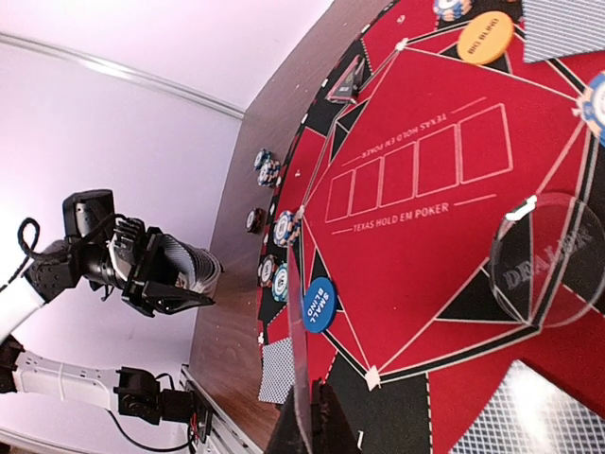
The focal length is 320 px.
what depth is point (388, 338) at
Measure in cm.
19.1 cm

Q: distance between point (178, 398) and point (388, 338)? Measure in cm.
47.0 cm

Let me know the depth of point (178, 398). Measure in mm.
483 mm

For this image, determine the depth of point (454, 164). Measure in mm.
185 mm

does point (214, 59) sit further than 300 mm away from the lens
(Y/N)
Y

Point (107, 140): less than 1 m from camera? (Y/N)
Y

